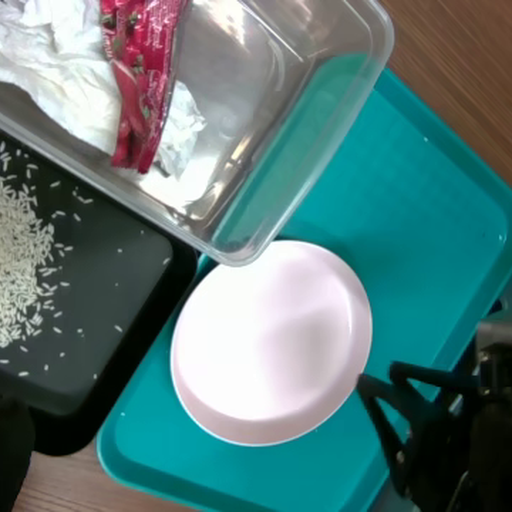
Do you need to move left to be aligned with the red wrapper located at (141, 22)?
yes
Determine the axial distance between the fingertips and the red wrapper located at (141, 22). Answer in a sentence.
In the gripper's forward direction, the gap from the tips to the red wrapper located at (141, 22) measures 9.8in.
